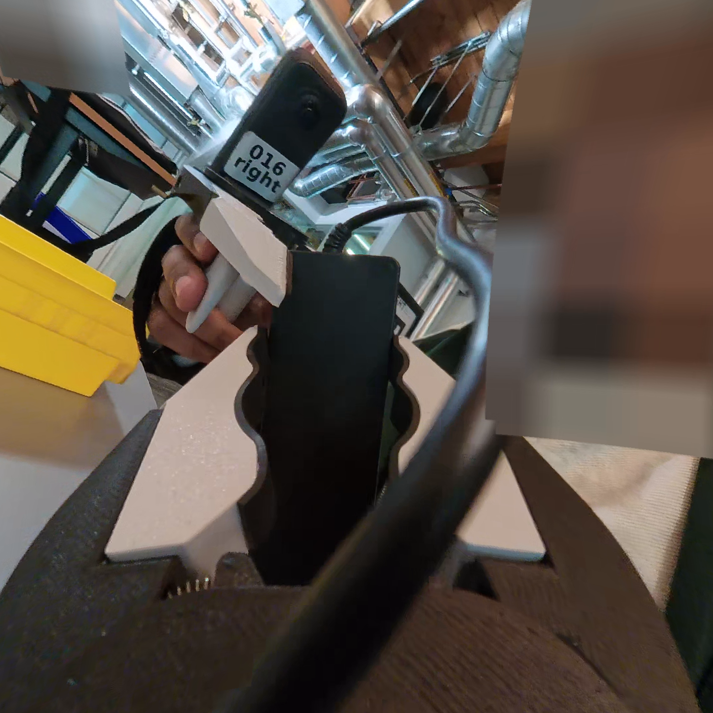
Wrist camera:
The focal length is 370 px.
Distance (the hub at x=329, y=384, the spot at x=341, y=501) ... 4.2 cm.
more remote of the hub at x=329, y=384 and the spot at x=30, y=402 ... The spot at x=30, y=402.
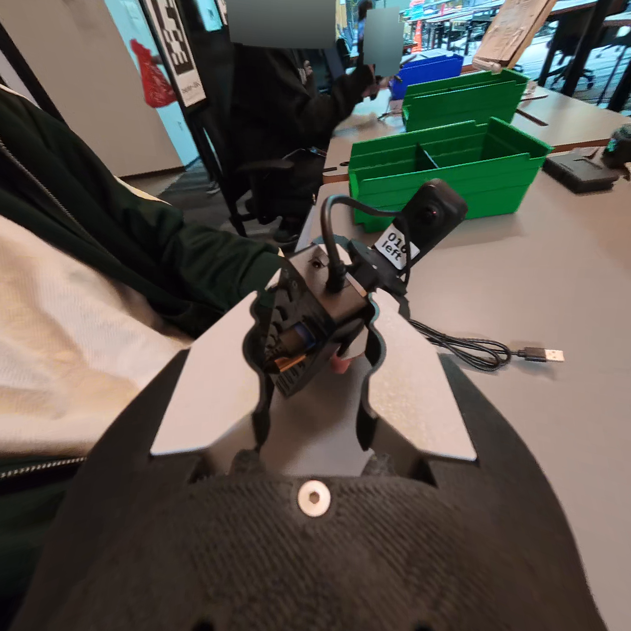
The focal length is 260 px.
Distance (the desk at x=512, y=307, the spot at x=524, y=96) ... 104.8 cm.
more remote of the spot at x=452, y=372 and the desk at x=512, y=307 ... The desk at x=512, y=307.
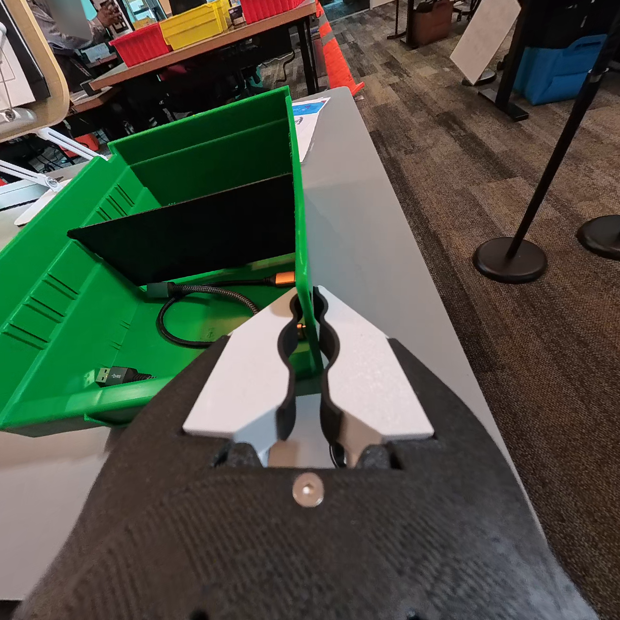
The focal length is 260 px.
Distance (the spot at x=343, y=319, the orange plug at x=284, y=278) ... 13.6 cm.
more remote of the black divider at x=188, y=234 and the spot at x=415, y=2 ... The spot at x=415, y=2.
